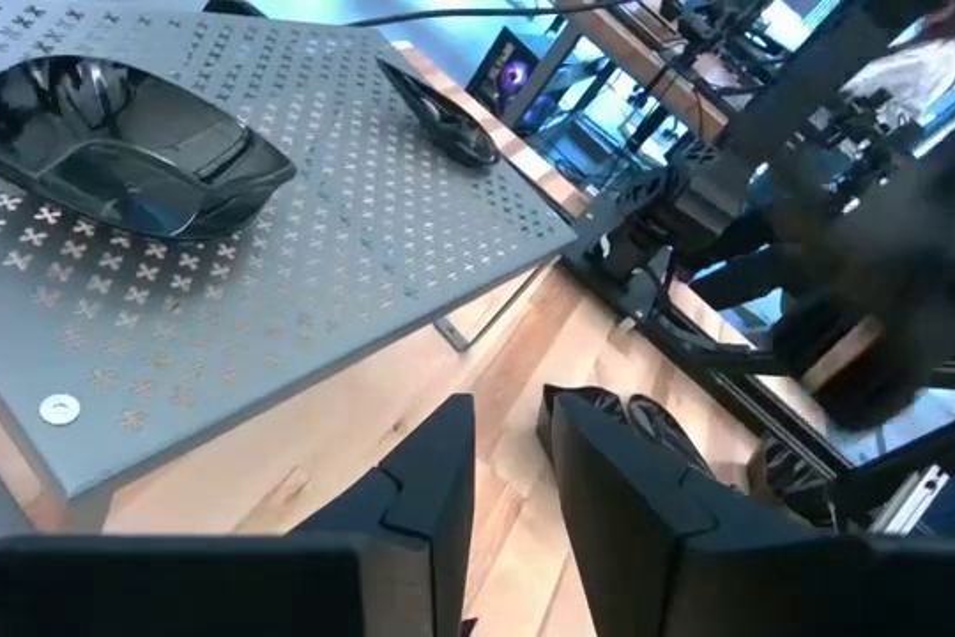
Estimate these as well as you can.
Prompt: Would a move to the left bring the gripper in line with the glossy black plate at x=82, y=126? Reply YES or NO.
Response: YES.

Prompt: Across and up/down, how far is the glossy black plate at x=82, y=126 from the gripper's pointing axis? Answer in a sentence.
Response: It's 13.5 cm left and 5.3 cm up in the gripper's frame.

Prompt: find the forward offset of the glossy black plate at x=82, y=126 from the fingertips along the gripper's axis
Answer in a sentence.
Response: Ignoring sideways offset, the glossy black plate at x=82, y=126 is ahead of the fingertips along the gripper's axis by 9.8 cm.

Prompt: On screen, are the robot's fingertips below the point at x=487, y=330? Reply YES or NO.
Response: YES.

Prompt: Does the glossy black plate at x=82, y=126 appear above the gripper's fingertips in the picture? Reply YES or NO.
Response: YES.

